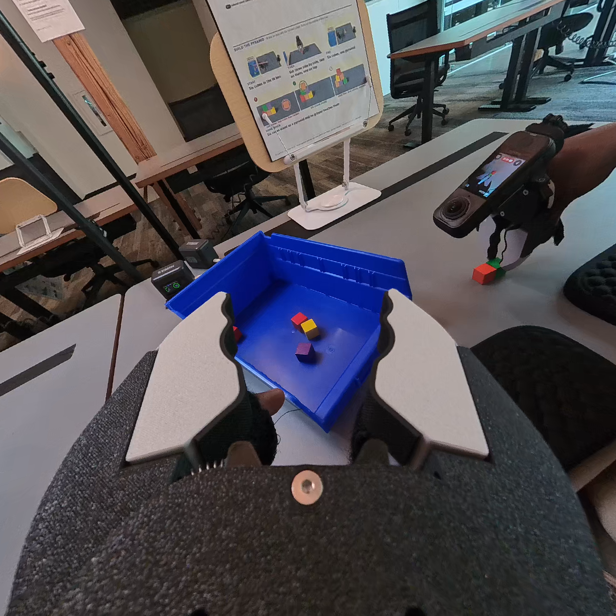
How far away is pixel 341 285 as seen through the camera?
418 millimetres

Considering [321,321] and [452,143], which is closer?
[321,321]

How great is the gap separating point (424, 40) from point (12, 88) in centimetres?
619.3

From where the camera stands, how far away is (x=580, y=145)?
25.6 centimetres

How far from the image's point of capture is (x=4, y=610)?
0.872 ft

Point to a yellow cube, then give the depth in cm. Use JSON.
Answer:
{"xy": [309, 328], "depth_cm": 38.9}

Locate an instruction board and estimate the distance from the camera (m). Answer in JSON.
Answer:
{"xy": [300, 76], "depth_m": 0.512}

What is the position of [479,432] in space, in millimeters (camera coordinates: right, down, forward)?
(41, 30, 62)

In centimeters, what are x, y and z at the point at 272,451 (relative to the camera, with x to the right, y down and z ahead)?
(-3.9, 15.7, 28.2)

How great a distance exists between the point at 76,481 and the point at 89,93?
2.82 m

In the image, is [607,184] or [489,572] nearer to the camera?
[489,572]

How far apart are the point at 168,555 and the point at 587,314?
455 mm

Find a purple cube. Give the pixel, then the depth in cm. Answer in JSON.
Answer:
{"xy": [304, 351], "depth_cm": 36.2}

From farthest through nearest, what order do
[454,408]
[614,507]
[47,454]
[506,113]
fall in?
[506,113] > [47,454] > [614,507] > [454,408]

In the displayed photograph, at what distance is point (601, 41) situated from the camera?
8.708 feet

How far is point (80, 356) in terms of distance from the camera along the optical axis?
53.5 cm

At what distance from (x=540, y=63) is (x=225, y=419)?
4687 millimetres

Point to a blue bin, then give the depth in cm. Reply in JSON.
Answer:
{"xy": [336, 263], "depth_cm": 39.2}

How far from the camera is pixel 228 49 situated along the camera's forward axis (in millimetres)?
459

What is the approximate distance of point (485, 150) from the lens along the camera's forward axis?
68.4cm

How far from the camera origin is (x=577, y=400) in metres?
0.24
